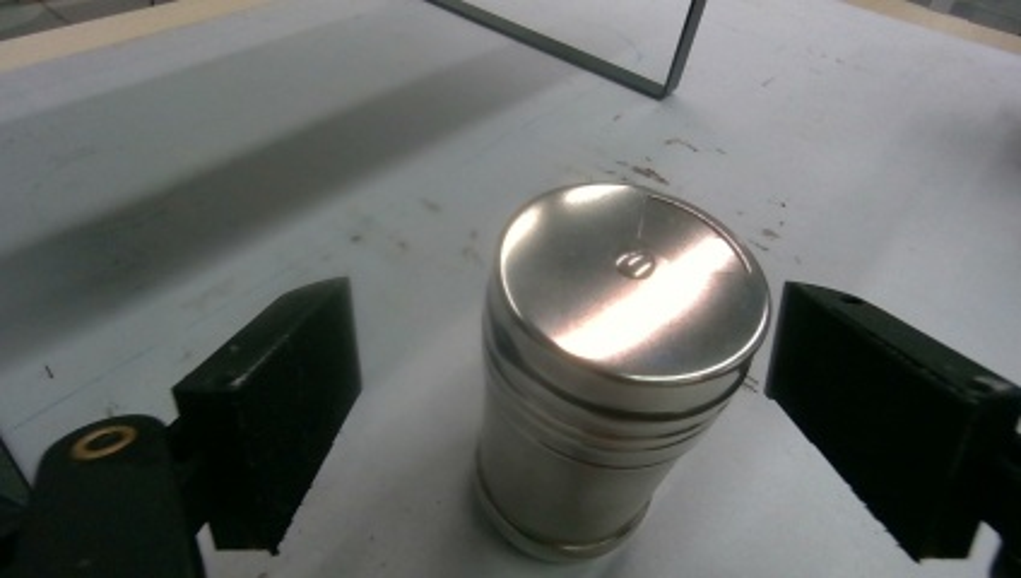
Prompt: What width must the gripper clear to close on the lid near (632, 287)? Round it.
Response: Approximately 4 cm.

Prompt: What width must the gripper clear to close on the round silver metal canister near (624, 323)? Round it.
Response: Approximately 3 cm.

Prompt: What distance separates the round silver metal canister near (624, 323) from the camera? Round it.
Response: Approximately 7 cm.

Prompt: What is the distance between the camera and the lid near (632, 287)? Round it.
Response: Approximately 7 cm.

